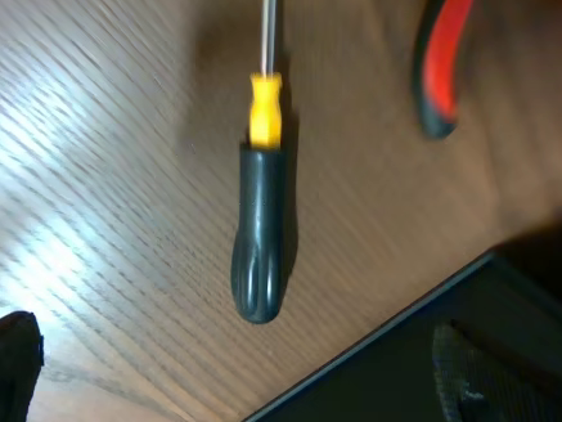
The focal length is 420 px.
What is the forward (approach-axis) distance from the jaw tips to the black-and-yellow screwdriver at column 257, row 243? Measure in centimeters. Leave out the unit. 6.2
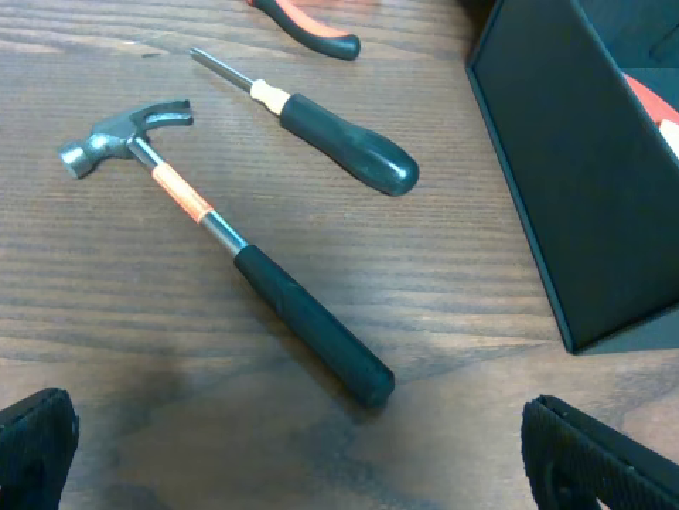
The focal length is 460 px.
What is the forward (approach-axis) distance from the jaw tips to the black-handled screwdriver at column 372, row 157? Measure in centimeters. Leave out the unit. 14.5
